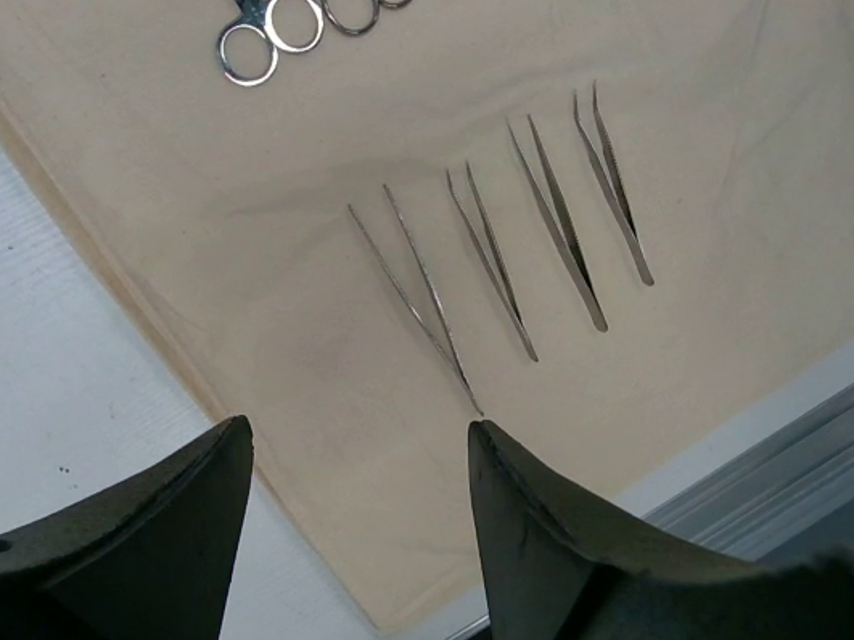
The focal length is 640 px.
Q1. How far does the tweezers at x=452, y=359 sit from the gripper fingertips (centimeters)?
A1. 21.3

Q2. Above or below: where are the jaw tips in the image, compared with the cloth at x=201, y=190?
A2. below

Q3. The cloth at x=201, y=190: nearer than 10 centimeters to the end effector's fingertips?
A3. no

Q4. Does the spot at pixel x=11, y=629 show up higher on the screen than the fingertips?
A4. no

